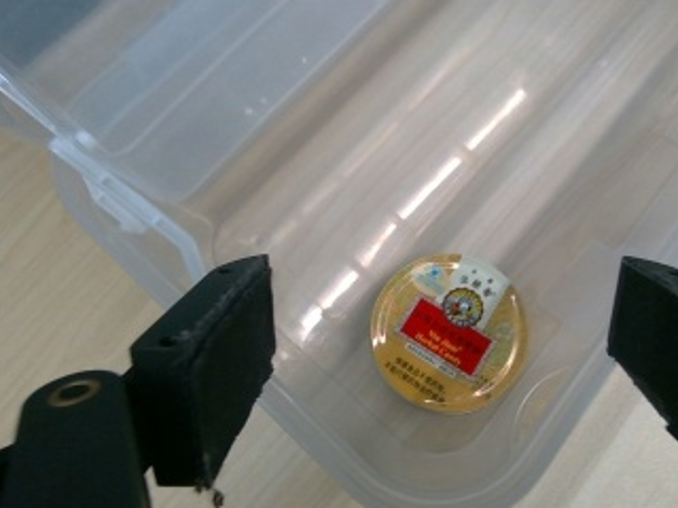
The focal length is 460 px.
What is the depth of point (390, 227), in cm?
24.7
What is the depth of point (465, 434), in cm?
21.3
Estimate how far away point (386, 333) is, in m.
0.205
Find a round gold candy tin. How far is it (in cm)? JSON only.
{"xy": [448, 314], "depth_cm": 20.5}
